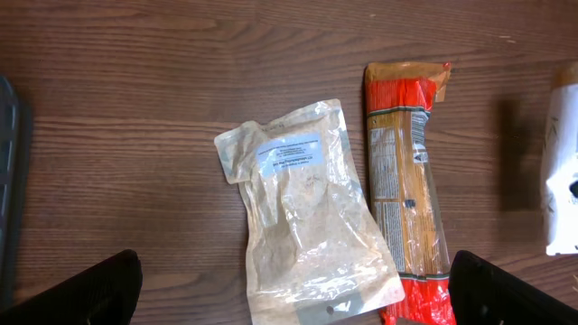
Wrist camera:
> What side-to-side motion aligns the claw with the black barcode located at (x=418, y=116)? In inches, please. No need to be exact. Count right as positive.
5
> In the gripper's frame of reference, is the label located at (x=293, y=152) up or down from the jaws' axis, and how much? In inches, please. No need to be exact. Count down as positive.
2
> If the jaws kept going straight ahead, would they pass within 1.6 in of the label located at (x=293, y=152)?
no
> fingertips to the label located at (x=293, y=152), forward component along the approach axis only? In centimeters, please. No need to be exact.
21
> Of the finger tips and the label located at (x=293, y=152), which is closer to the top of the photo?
the label located at (x=293, y=152)
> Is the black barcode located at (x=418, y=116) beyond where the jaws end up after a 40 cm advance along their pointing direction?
no
